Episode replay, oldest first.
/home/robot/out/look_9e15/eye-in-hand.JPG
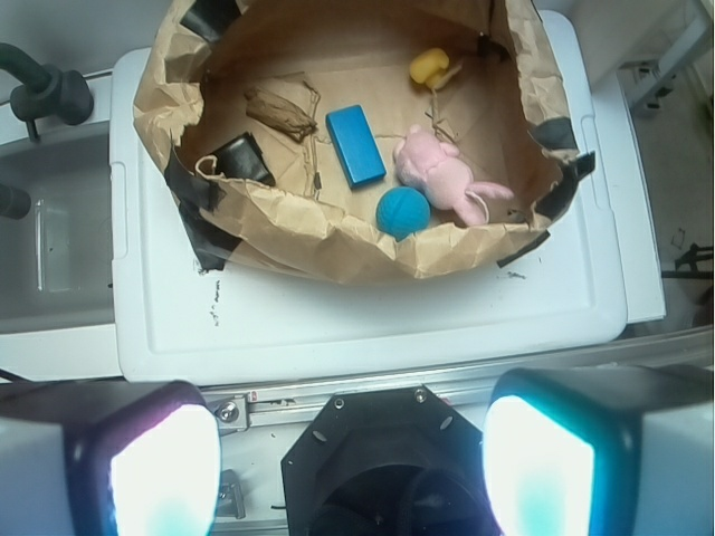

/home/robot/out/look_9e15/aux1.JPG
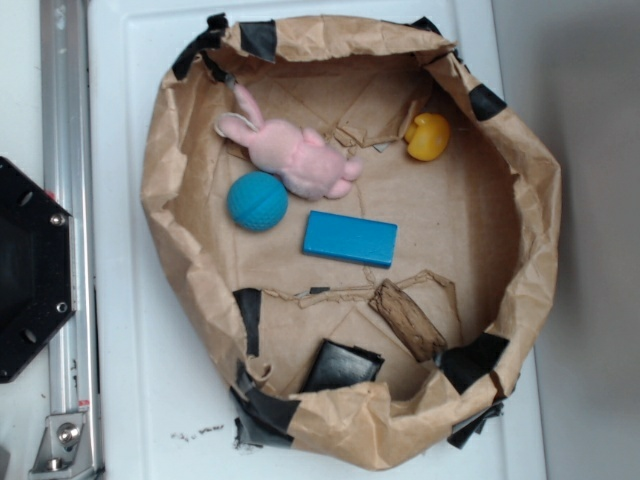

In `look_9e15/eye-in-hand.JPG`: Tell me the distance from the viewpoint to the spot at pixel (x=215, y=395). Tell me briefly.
Close to 0.300 m.

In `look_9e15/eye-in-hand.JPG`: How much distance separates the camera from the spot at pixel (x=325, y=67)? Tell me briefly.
I'd estimate 0.313 m.

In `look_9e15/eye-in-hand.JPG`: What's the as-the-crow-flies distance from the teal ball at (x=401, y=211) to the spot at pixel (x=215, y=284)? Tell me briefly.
Straight line: 0.163 m.

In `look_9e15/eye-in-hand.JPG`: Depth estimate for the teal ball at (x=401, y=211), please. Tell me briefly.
Estimated at 0.279 m.

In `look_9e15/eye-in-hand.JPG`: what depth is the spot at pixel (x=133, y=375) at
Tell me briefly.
Estimated at 0.296 m.

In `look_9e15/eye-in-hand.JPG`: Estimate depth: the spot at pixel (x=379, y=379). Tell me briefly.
Roughly 0.299 m from the viewpoint.

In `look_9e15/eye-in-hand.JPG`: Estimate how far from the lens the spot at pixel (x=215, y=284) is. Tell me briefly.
0.306 m from the camera.

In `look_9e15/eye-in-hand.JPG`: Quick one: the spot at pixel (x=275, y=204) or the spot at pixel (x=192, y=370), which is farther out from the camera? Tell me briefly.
The spot at pixel (x=192, y=370), it's more distant.

